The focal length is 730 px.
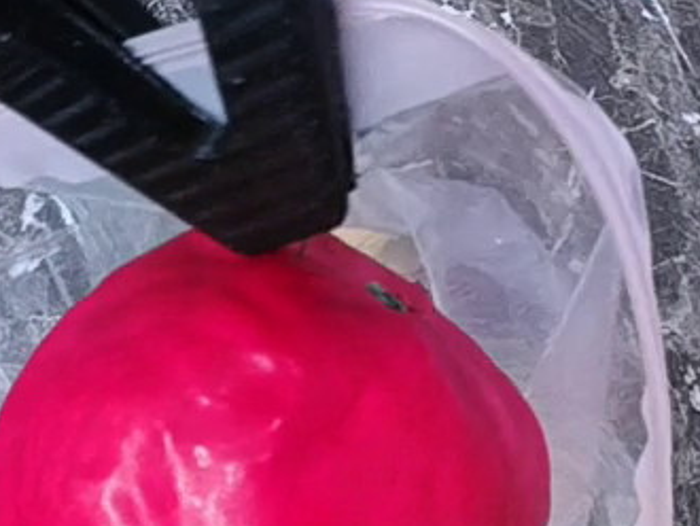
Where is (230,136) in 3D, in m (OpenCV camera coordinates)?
(-0.011, -0.012, 0.068)

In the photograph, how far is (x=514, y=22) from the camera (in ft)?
1.385

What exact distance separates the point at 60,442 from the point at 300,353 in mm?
26

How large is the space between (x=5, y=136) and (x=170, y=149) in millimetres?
37

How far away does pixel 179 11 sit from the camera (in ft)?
1.242

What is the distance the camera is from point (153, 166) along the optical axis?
0.072 m

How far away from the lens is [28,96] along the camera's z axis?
0.067 m

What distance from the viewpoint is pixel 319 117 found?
6.7 cm

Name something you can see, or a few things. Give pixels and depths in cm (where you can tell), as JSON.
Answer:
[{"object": "open zip-top bag", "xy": [493, 217]}, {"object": "red fruit", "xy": [264, 471], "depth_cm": 6.5}]

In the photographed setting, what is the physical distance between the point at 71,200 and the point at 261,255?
0.949ft

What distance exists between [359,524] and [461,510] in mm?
13

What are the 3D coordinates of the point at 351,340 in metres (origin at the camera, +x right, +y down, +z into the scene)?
(0.000, 0.008, 0.076)

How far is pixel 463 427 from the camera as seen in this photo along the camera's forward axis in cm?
7.8

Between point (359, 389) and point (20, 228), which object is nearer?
point (359, 389)

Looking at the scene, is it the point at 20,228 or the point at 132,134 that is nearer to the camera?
the point at 132,134

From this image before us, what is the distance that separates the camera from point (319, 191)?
0.073 meters

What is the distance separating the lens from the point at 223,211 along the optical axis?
0.248 feet
